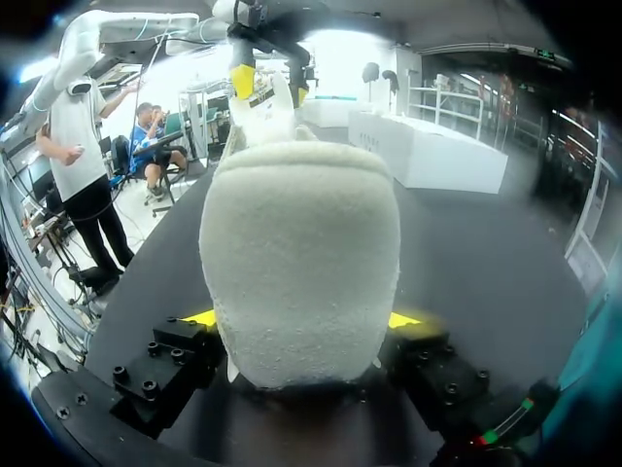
Question: What's the depth to point x=211, y=197 in cm? Roughly is fine.
Answer: 6 centimeters

Question: Out of point x=153, y=108 and point x=273, y=337, which is closer in?
Answer: point x=273, y=337

Question: Say the depth of point x=223, y=125. Give it in cm. Roughly is fine.
Answer: 335 centimeters

Question: Please report the distance between the lens and point x=194, y=199. Give it in cm. Roughly is fine.
Answer: 30 centimeters

Question: Determine whether point x=411, y=105 or point x=249, y=330 is closer to the camera.
Answer: point x=249, y=330

